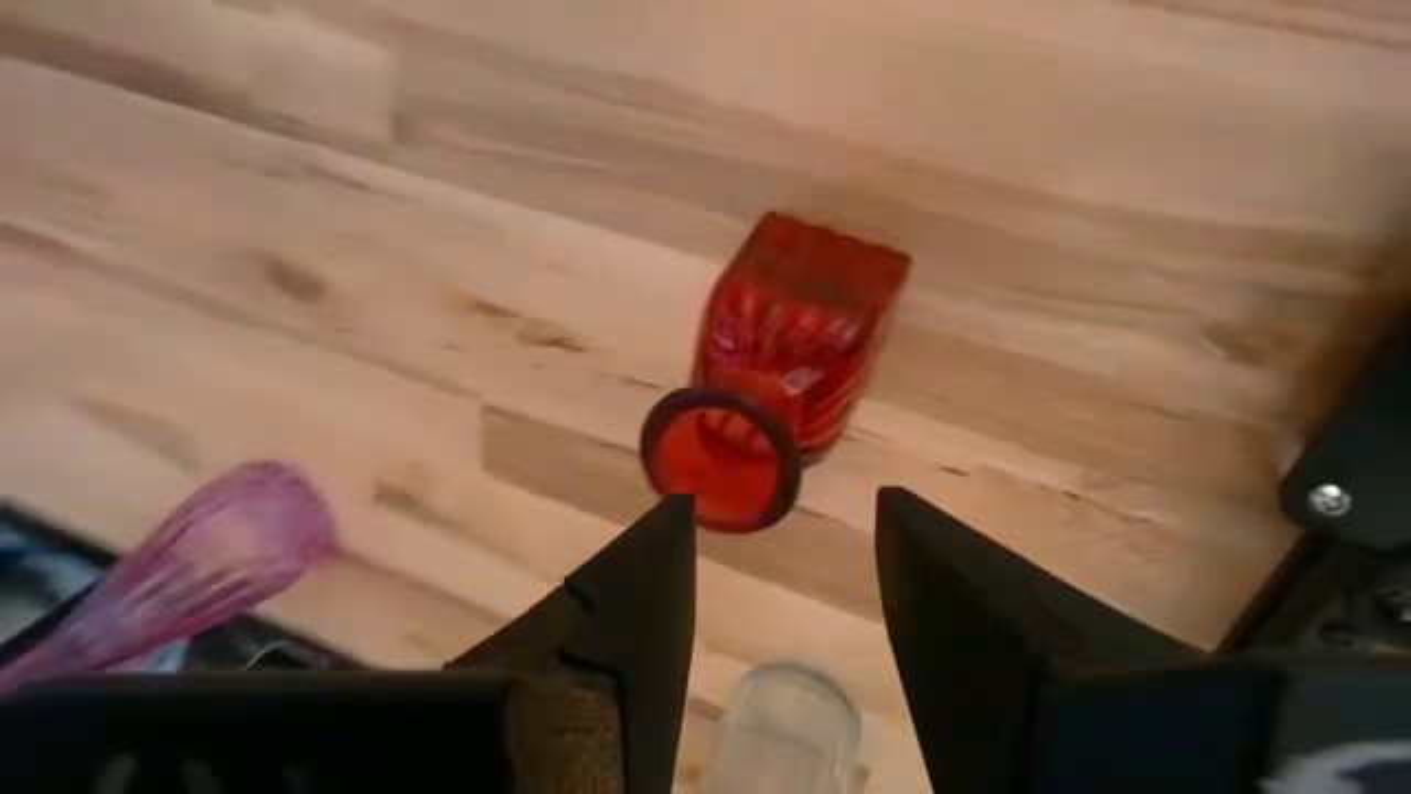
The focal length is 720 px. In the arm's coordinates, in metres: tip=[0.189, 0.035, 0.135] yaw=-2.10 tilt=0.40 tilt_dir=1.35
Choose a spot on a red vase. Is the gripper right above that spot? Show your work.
Red vase: pixel (752, 422)
Where the gripper would land: (923, 260)
Error right in the picture ≈ -0.020 m
Error up in the picture ≈ -0.008 m
Picture right, in the arm's axes = (cos(yaw), sin(yaw)) = (cos(-2.10), sin(-2.10)) = (-0.505, -0.863)
Picture up, in the arm's axes = (-sin(yaw), cos(yaw)) = (0.863, -0.505)
Move = error right × picture right + error up × picture up = -0.020 × (-0.505, -0.863) + (-0.008) × (0.863, -0.505) = (0.003, 0.021) m
New position = tip + move = (0.189, 0.035) + (0.003, 0.021) = (0.192, 0.056) m
Distance to move = √(0.003² + 0.021²) = 0.021 m
Lined up (within 0.02 m)? 0.021 ≥ 0.02, so no
